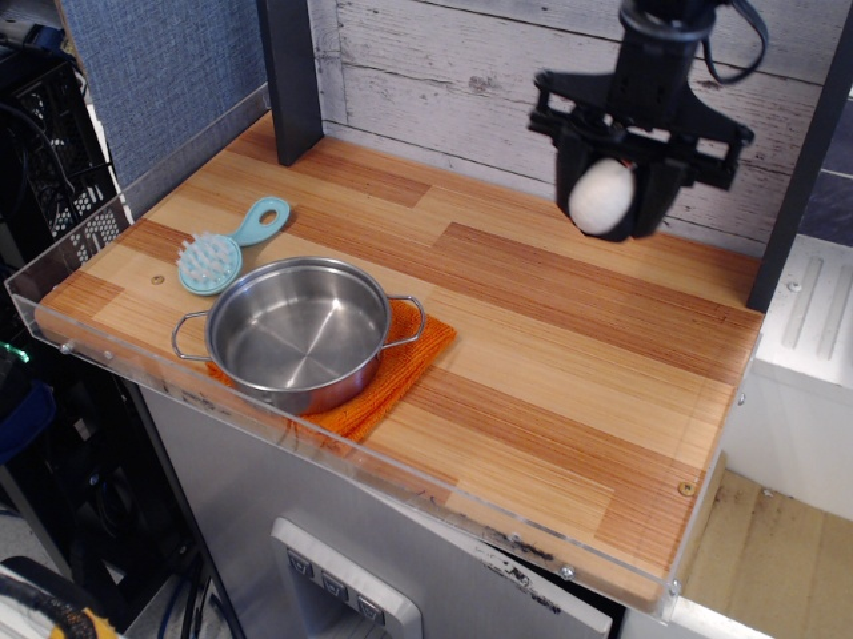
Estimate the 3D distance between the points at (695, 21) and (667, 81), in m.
0.027
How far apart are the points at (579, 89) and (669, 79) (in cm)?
4.6
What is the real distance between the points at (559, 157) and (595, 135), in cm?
2.0
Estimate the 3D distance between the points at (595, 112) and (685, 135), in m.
0.052
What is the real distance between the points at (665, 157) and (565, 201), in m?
0.056
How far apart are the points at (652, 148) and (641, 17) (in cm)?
6.7
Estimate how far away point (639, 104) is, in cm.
36.4
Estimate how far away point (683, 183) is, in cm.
37.8
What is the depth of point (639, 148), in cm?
38.5
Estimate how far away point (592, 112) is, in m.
0.393
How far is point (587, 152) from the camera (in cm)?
39.8
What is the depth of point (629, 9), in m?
0.342
